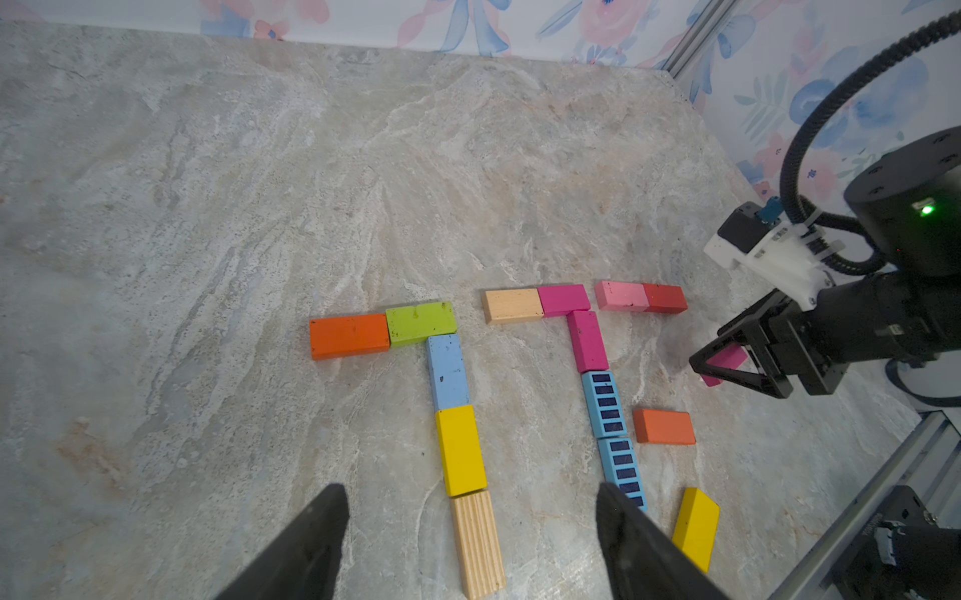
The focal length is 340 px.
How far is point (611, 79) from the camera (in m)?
0.617
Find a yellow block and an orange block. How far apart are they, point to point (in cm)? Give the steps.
Yellow block: at (695, 532), depth ~ 30.1 cm
Orange block: at (342, 336), depth ~ 27.6 cm
Offset across the image ~ 35.0 cm
Depth offset = 30.1 - 27.6 = 2.5 cm
Distance = sqrt(offset across the image**2 + depth offset**2) = sqrt(35.0**2 + 2.5**2) = 35.1 cm
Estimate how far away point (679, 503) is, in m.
0.323
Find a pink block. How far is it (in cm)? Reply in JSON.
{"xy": [582, 319], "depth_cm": 35.6}
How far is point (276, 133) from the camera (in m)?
0.354
